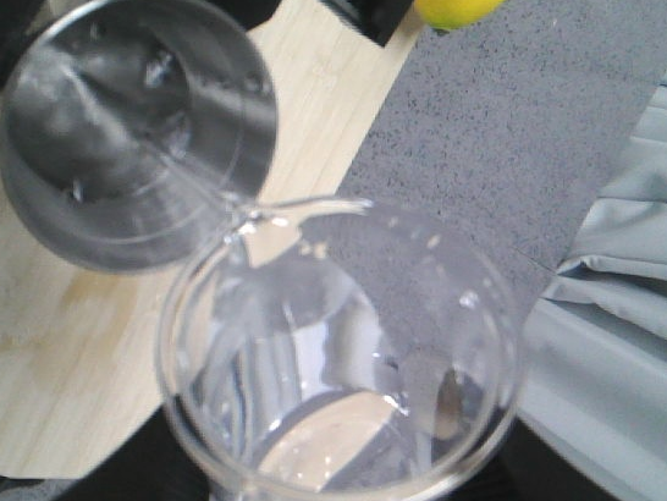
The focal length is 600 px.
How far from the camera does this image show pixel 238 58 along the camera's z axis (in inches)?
4.14

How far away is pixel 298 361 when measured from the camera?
110 millimetres

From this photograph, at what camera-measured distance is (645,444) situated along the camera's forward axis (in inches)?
20.51

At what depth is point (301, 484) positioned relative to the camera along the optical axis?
109 millimetres

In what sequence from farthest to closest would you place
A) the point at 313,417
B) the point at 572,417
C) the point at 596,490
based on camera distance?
the point at 572,417
the point at 313,417
the point at 596,490

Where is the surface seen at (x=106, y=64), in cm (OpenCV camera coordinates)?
(-3.8, -3.1, 10.2)

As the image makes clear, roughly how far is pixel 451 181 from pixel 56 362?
283mm

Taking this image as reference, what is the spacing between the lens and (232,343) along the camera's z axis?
108 millimetres

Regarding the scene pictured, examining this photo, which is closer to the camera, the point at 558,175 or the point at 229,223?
the point at 229,223

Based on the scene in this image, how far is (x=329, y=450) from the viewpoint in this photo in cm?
11.2

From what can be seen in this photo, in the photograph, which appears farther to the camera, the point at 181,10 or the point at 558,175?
the point at 558,175

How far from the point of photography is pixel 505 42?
410mm

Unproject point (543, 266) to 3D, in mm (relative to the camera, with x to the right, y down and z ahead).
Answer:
(199, 16, 569)

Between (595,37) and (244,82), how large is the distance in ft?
1.48

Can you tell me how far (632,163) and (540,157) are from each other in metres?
0.13

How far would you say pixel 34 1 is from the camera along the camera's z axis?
112mm

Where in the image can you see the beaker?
(338, 378)

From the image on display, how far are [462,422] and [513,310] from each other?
48.7 cm
